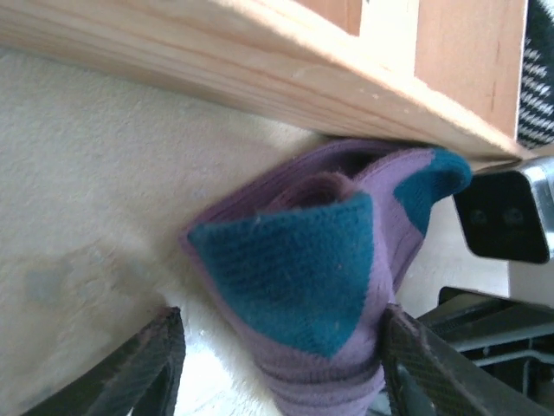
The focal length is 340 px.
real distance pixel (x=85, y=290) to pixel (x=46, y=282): 0.9 centimetres
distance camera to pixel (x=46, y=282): 7.6 centimetres
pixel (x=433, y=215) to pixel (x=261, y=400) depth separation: 8.3 centimetres
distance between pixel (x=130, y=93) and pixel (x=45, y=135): 2.3 centimetres
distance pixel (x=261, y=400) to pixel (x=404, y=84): 11.4 centimetres
